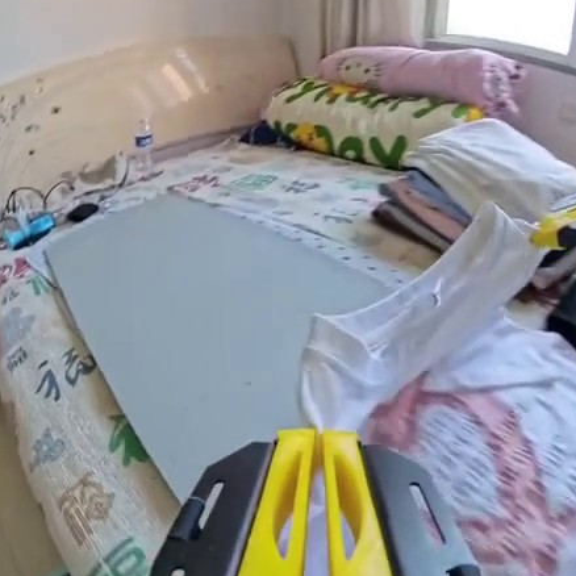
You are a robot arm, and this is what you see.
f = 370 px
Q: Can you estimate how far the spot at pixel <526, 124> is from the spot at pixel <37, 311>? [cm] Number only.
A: 184.5
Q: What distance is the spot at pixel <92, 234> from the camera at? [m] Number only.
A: 1.019
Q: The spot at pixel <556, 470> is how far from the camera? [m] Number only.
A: 0.288
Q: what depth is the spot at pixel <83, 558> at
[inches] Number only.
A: 11.0
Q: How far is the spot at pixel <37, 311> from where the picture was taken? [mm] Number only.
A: 717
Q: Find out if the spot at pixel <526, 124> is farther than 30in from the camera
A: yes
